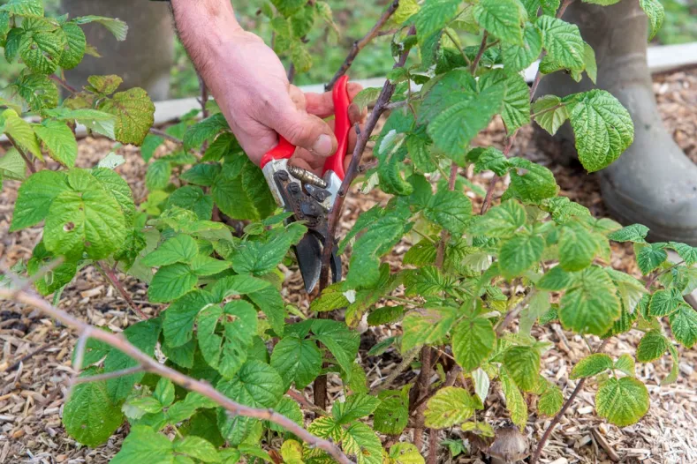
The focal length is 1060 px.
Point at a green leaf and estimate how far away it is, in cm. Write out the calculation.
Location: (248, 393)
Opposite edges: (224, 437), (268, 364)
Size in pixels = √((268 − 224)² + (437 − 364)²) = 85 px
Actual size ≈ 6.3 cm
Distance from the camera = focal length × actual size ÷ size in pixels = 1060 × 6.3 ÷ 85 = 78.6 cm
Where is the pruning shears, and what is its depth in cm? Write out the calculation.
Location: (312, 192)
Opposite edges: (305, 289), (342, 76)
Size in pixels = √((342 − 305)² + (289 − 76)²) = 216 px
Actual size ≈ 20.0 cm
Distance from the camera = focal length × actual size ÷ size in pixels = 1060 × 20.0 ÷ 216 = 98.1 cm
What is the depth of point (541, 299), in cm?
77.7
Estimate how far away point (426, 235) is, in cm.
90.6
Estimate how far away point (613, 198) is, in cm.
129.9
